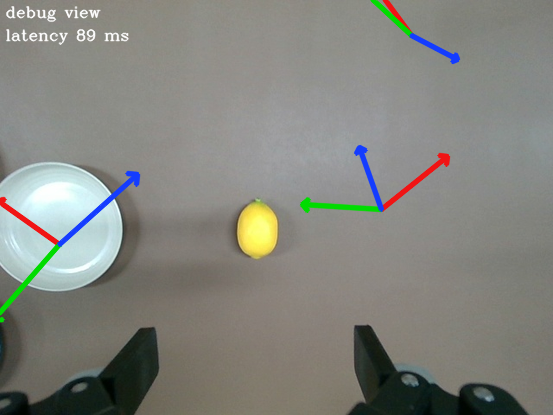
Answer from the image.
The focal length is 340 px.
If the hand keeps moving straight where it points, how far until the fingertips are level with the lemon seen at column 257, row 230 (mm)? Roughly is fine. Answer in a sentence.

It's 333 mm.

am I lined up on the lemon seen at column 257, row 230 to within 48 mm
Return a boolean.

True

